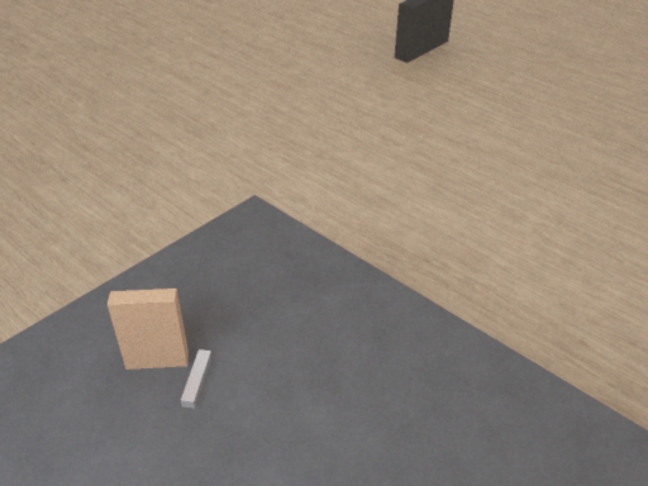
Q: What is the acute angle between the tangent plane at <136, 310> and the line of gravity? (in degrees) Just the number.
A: 0
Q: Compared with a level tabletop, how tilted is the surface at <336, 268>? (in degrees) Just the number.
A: 0
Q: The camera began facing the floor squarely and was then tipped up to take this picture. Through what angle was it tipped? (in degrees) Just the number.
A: 49
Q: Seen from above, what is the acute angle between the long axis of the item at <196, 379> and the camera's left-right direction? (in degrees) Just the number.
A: 82
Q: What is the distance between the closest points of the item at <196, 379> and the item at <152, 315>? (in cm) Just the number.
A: 1.1
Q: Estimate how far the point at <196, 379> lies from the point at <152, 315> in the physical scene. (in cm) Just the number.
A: 10.2
